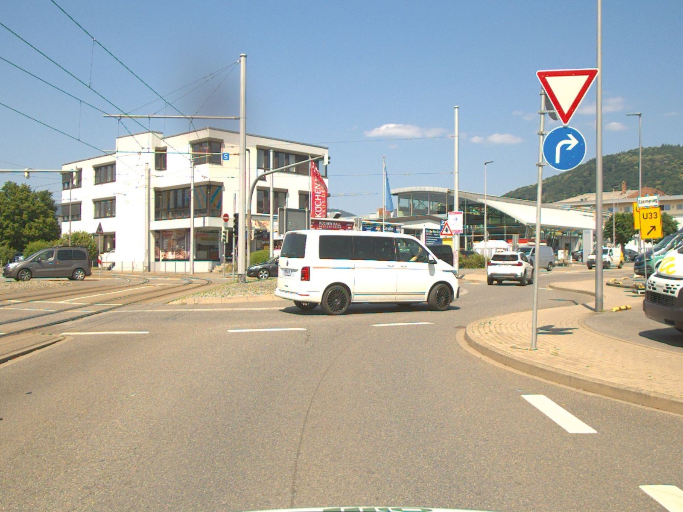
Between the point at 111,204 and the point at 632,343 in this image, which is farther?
the point at 111,204

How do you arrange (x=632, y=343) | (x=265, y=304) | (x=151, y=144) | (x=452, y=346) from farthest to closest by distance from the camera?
1. (x=151, y=144)
2. (x=265, y=304)
3. (x=452, y=346)
4. (x=632, y=343)

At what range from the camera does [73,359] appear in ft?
32.5

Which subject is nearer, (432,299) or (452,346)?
(452,346)

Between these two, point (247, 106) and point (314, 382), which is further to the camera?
point (247, 106)

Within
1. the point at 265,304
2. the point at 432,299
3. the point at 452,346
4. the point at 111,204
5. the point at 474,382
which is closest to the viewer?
the point at 474,382

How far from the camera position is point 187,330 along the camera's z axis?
44.0ft

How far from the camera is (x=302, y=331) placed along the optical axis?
13.2m

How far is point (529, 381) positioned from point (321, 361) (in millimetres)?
2888

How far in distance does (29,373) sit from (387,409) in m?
4.78

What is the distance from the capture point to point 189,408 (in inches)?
271

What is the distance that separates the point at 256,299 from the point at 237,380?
12230 millimetres

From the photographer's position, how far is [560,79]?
965 cm

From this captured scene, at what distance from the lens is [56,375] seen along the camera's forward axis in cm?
871

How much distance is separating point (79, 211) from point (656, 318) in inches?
2884

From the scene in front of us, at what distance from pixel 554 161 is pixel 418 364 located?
10.9 feet

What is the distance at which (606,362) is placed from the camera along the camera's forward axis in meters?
8.84

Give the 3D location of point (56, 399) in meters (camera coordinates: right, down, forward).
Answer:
(-2.98, 1.43, 7.23)

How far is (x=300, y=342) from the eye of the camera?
454 inches

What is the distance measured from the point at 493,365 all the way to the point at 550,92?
3713 mm

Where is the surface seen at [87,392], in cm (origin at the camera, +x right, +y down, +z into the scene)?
(-276, 142, 751)

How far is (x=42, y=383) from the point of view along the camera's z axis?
26.6ft

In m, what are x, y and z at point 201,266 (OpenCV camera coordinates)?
(-11.73, 0.85, 57.80)
